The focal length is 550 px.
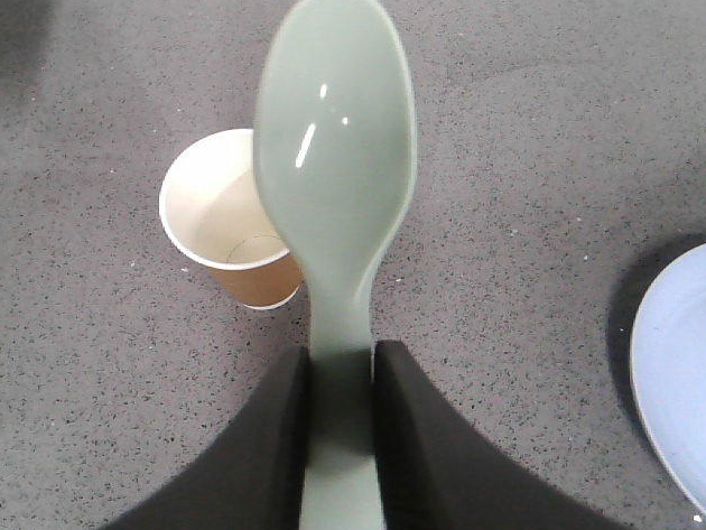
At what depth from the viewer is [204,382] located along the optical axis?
1.272 ft

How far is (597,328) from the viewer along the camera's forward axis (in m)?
0.416

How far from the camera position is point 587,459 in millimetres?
383

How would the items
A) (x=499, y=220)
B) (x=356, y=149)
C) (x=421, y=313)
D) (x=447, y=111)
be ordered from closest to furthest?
(x=356, y=149) < (x=421, y=313) < (x=499, y=220) < (x=447, y=111)

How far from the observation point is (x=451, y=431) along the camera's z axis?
8.4 centimetres

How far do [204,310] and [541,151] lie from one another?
0.306m

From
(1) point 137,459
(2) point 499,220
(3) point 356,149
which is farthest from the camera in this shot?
(2) point 499,220

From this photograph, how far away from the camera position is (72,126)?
0.462 metres

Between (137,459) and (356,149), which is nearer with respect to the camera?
(356,149)

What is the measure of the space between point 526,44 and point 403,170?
1.464ft

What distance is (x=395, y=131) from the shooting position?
0.144 m

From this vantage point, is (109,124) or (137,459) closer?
(137,459)

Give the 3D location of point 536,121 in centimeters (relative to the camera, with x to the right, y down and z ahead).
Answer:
(15.9, -12.5, 48.4)

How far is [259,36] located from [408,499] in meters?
0.500

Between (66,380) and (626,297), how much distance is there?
1.341 feet

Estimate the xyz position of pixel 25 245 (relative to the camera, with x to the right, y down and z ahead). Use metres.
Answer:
(-0.250, -0.015, 0.420)

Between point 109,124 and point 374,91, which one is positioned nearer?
point 374,91

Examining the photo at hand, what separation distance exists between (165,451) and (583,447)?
0.279 meters

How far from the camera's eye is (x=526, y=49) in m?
0.514

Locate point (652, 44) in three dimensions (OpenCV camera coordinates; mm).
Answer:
(282, -209, 525)

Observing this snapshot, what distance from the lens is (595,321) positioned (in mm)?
418

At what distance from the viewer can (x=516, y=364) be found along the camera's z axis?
403 mm

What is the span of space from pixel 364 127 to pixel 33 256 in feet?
1.209
